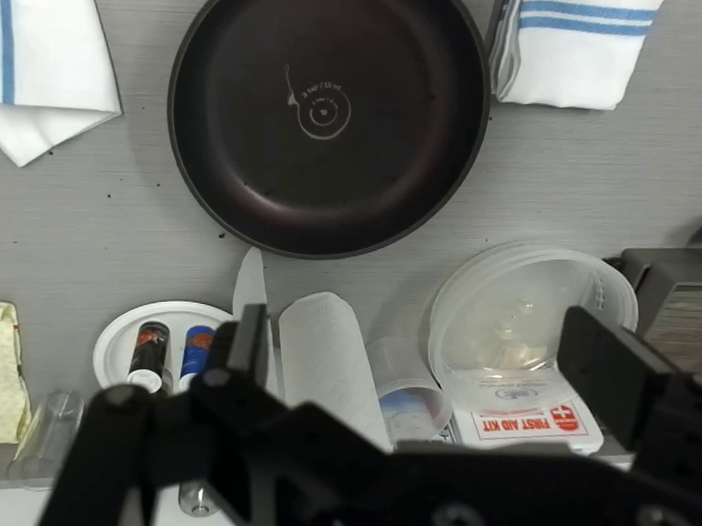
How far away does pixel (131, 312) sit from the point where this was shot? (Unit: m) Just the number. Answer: 0.65
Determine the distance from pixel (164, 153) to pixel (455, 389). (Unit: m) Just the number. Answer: 0.48
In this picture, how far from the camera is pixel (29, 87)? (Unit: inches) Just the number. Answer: 18
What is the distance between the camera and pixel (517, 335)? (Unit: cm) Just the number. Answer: 74
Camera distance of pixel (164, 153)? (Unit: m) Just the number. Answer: 0.56
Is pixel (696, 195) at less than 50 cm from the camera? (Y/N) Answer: N
